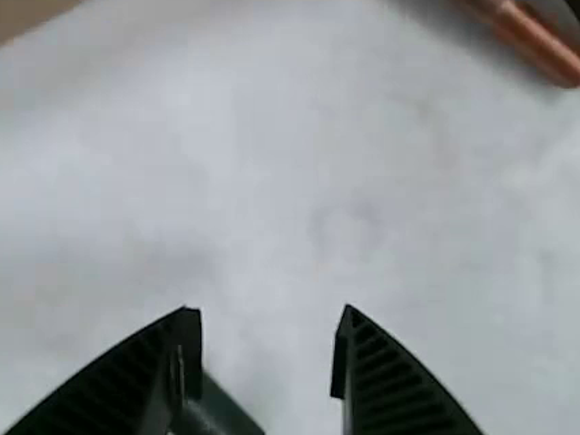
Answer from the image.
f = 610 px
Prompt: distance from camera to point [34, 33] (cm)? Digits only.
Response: 15.7

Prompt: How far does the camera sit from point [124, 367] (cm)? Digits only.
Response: 10.9

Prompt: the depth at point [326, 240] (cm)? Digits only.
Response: 16.7

